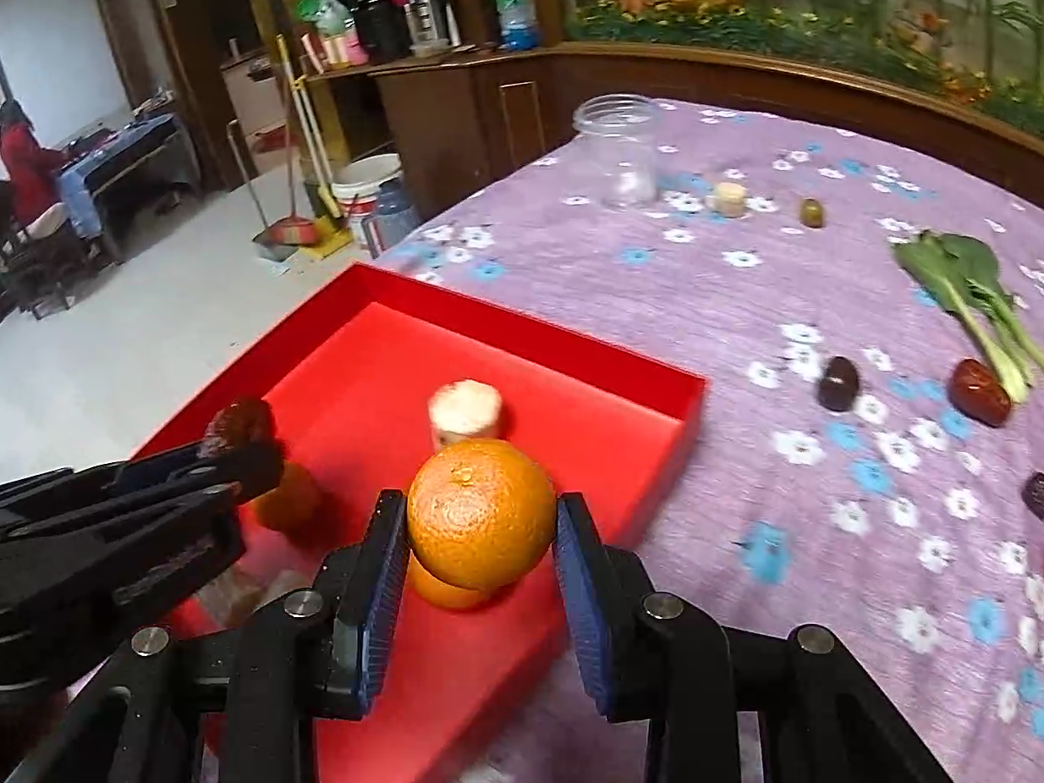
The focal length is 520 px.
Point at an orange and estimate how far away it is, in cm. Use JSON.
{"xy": [481, 505], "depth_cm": 10.5}
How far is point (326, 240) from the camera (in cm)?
219.0
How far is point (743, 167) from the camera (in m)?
0.450
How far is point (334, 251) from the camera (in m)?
2.158
